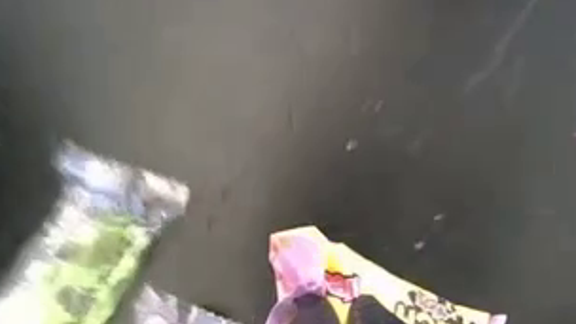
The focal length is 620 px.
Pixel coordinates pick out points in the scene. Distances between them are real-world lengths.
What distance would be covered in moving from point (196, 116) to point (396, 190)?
0.214ft

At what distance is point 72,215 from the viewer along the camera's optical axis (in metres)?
0.19

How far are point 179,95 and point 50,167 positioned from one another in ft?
0.15

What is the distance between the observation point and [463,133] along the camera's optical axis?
0.19m

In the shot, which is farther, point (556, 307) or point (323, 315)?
point (556, 307)

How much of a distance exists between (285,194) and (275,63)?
40 mm

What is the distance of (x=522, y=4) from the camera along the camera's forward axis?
0.619 feet

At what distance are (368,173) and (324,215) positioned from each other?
0.72 inches

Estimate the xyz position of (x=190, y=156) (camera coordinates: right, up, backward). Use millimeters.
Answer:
(-30, 2, -190)

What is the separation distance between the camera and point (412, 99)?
0.19 m

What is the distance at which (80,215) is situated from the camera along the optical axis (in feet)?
0.62

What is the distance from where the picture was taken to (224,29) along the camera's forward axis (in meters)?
0.19

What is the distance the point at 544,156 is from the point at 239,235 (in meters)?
0.10

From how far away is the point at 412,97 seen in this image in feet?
0.62

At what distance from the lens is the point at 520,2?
0.19 metres

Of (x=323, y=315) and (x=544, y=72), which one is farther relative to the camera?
(x=544, y=72)

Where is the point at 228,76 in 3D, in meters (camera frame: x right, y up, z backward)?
(-0.018, 0.026, -0.190)

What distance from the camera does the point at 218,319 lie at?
0.619 feet

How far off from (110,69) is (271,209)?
0.07m

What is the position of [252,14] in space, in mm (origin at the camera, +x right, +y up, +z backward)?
(-11, 44, -190)
